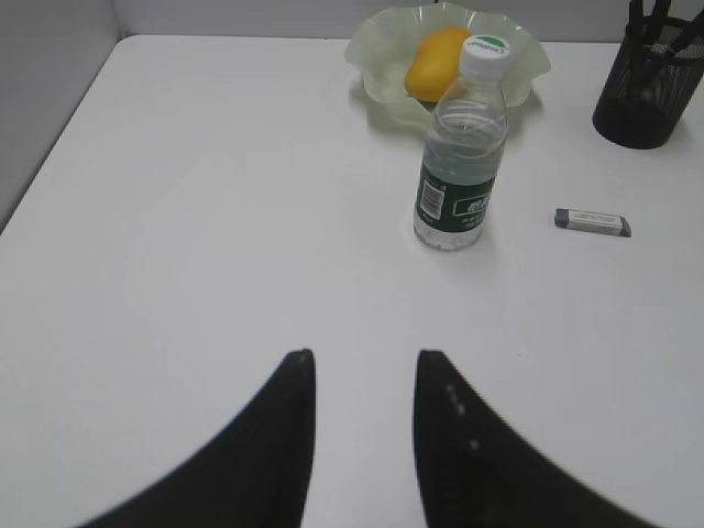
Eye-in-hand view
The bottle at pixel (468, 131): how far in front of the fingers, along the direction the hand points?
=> Roughly 27.9 cm.
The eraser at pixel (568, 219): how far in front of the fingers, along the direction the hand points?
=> Roughly 34.8 cm.
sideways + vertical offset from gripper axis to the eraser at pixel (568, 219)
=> It's 18.2 cm to the right and 7.2 cm down in the gripper's frame.
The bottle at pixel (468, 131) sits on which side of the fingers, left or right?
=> Right, as far as I can tell.
